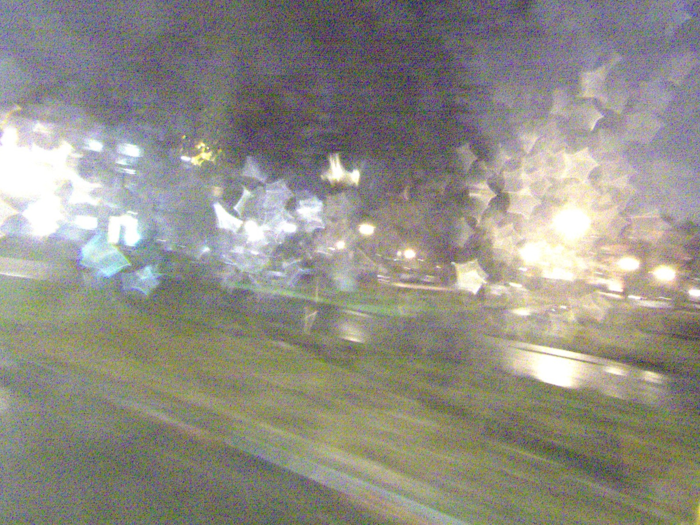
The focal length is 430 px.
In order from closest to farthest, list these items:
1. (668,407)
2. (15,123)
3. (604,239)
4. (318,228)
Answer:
1. (668,407)
2. (318,228)
3. (15,123)
4. (604,239)

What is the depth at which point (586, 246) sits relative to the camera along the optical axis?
74.3m

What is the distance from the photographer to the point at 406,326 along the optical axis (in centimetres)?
1066

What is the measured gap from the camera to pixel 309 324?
30.8ft

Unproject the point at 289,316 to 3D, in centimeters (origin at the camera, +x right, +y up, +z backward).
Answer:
(-142, -122, -1015)

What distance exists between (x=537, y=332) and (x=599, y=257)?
72603 mm

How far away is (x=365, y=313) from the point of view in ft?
39.8

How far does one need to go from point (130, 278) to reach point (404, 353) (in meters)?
10.7

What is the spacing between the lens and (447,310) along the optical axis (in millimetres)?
15403

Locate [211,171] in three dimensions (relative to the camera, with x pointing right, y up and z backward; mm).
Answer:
(-2269, 1429, -7171)

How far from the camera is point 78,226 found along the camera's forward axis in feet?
157

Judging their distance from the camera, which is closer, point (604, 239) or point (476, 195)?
point (476, 195)

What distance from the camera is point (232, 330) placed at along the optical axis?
7.63m

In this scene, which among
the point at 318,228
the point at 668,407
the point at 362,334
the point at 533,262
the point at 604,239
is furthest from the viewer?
the point at 604,239

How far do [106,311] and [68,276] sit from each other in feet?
21.8

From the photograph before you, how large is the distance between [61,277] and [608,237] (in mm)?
81919

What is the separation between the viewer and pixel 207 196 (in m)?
7.20

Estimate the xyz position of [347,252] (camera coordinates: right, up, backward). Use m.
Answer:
(-0.10, 0.38, -17.09)

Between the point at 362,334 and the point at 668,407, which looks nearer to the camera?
the point at 668,407

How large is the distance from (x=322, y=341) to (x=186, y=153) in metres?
16.6

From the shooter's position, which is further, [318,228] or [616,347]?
[318,228]

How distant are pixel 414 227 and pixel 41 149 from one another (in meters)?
42.1

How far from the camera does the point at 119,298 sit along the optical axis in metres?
9.99
